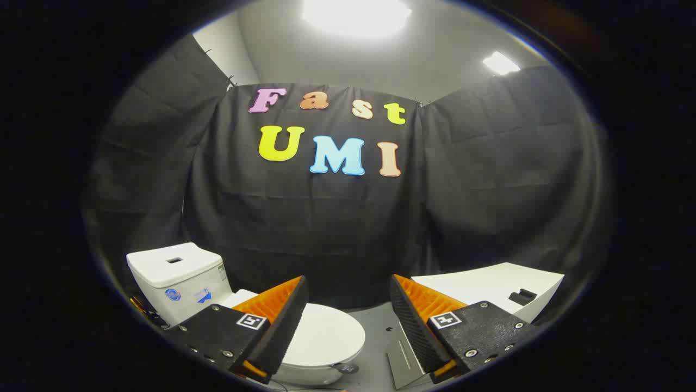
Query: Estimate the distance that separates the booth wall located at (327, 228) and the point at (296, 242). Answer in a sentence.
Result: I get 220 mm.
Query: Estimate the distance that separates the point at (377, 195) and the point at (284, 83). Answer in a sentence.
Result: I get 1523 mm.
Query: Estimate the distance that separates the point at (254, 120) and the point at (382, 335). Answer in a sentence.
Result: I get 1880 mm.
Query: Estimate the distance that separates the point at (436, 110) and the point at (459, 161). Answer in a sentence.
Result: I get 692 mm.
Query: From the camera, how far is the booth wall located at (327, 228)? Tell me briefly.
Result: Looks like 1093 mm.
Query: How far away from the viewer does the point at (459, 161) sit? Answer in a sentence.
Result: I'd estimate 1014 mm.
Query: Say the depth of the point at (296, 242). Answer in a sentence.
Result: The camera is 1032 mm from the point at (296, 242).
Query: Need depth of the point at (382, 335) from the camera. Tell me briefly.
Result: Roughly 704 mm.
